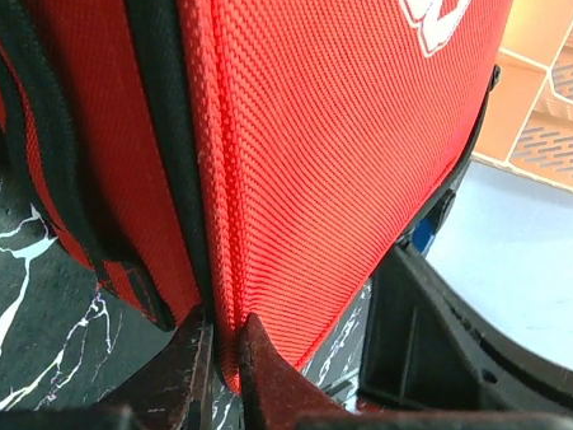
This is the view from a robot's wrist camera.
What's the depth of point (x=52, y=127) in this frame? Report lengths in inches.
4.6 inches
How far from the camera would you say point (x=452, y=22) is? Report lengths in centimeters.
16.9 centimeters
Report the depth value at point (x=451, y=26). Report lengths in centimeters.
16.9 centimeters
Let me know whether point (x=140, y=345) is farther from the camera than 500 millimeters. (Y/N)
N
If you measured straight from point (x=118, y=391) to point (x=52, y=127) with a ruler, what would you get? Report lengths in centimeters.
6.9 centimeters
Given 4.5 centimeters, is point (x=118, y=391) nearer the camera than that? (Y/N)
N
